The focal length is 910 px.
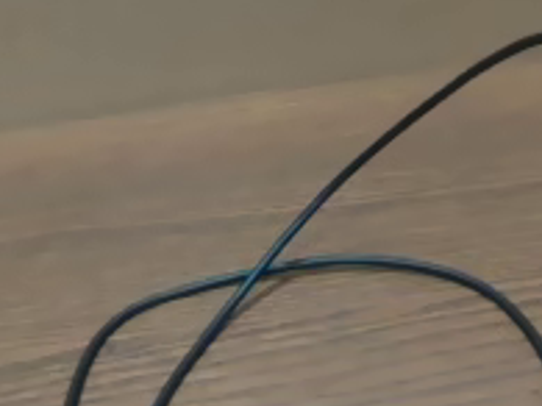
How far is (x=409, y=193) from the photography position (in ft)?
1.624

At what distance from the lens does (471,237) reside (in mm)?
453

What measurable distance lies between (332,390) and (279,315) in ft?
0.178

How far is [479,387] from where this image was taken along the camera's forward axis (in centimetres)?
36.4

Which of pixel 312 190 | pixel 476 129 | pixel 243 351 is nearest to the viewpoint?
pixel 243 351

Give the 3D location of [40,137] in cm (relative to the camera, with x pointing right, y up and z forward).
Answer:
(-15.8, 4.5, 60.8)

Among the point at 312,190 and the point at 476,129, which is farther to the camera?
the point at 476,129

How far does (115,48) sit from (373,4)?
180 mm

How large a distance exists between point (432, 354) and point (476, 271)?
6.3 centimetres

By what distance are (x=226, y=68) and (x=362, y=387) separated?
1.027 ft

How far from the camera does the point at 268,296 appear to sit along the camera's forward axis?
0.429 meters

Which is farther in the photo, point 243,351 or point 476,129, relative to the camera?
point 476,129

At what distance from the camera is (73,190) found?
1.771 ft

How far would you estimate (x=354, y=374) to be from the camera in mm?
379

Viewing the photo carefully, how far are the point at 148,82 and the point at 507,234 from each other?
0.284 metres

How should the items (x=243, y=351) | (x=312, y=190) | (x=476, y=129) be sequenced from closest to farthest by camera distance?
(x=243, y=351), (x=312, y=190), (x=476, y=129)

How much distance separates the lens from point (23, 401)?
384 millimetres

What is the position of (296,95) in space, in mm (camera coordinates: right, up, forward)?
(17, 74, 619)

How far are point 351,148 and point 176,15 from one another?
15.8 centimetres

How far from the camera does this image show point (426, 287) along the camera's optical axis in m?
0.421

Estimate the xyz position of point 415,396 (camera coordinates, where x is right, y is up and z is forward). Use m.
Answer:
(0.056, -0.075, 0.365)

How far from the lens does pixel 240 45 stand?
0.619m
